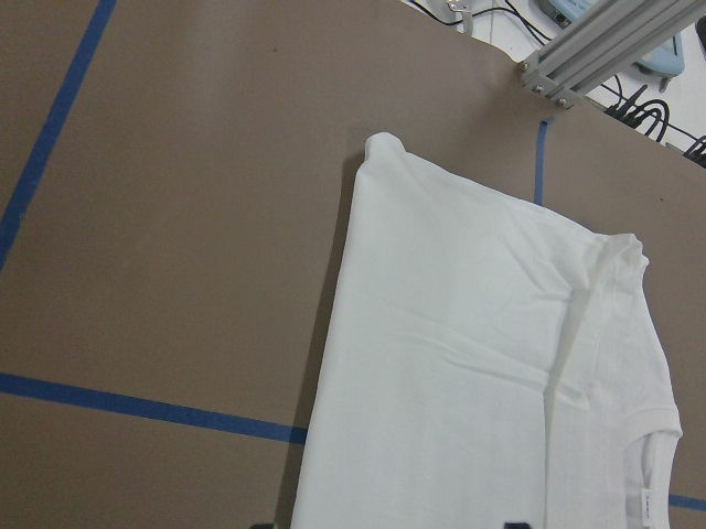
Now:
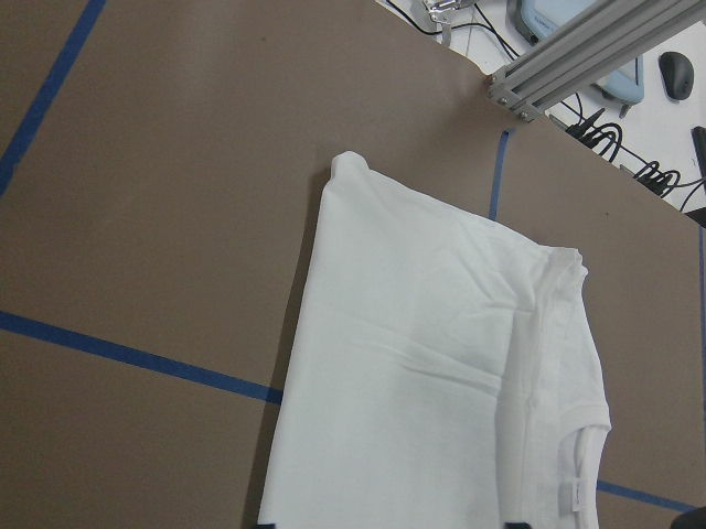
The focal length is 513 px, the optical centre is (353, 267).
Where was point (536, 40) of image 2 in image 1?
[563, 19]
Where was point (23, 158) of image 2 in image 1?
[29, 205]
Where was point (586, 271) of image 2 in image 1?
[647, 262]
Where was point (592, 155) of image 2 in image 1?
[638, 137]
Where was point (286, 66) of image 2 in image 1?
[301, 76]
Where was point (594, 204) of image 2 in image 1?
[645, 190]
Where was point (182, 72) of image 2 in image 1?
[191, 94]
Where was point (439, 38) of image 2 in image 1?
[460, 27]
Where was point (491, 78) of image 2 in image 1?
[523, 65]
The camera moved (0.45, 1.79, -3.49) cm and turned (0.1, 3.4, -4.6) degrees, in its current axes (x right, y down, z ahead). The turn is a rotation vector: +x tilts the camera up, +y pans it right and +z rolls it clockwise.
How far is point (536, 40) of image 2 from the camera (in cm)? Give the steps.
Same point in image 1: (563, 19)
Lens distortion: small
With the camera's turn undone = (563, 19) rotated by (-0.1, -3.4, 4.6) degrees = (547, 42)
Shift in x = 547 - 536 = 11 px
Pixels from centre = 547 - 353 = 194 px
Depth = (focal length · move right - pixels from centre · move ahead) / shift = (513 · 0.45 - 194 · (-3.49)) / 11 = (230.85 - (-677.06)) / 11 = 907.91 / 11 = 82.5 cm
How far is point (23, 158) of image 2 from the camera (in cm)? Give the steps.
Same point in image 1: (29, 205)
Lens distortion: small
With the camera's turn undone = (29, 205) rotated by (-0.1, -3.4, 4.6) degrees = (-9, 175)
Shift in x = -9 - 23 = -32 px
Pixels from centre = -9 - 353 = -362 px
Depth = (focal length · move right - pixels from centre · move ahead) / shift = (513 · 0.45 - (-362) · (-3.49)) / (-32) = (230.85 - 1263.38) / (-32) = -1032.53 / (-32) = 32.3 cm
